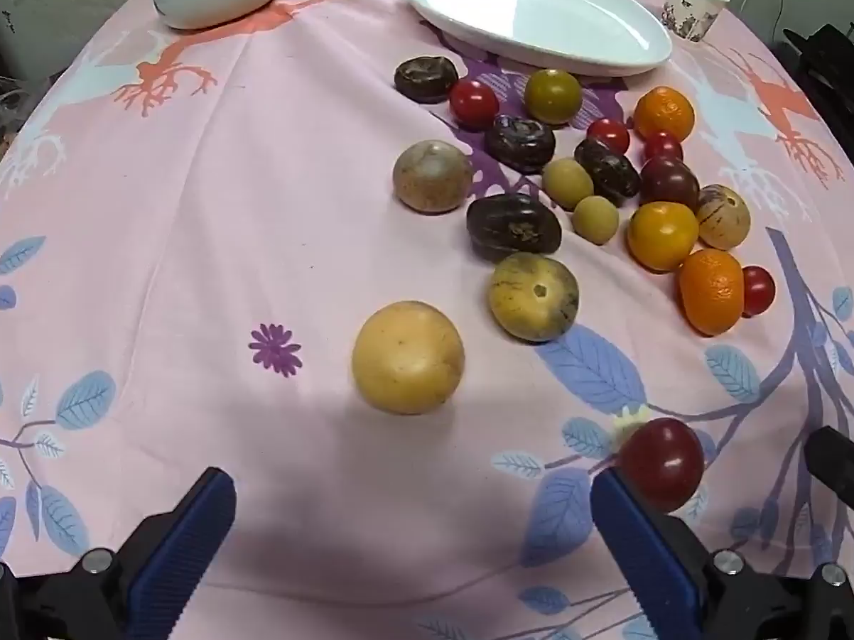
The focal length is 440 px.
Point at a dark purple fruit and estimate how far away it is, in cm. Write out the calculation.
Pixel: (511, 222)
Edge pixels: (508, 193), (517, 252)
Apparent size = sqrt((517 - 508)^2 + (252 - 193)^2) = 60 px
Real size: about 2.7 cm
Distance = focal length * real size / apparent size = 440 * 2.7 / 60 = 19.8 cm
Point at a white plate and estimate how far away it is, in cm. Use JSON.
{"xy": [519, 8], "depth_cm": 32.1}
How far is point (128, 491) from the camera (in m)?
0.16
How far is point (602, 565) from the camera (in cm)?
16.1
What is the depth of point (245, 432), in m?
0.18
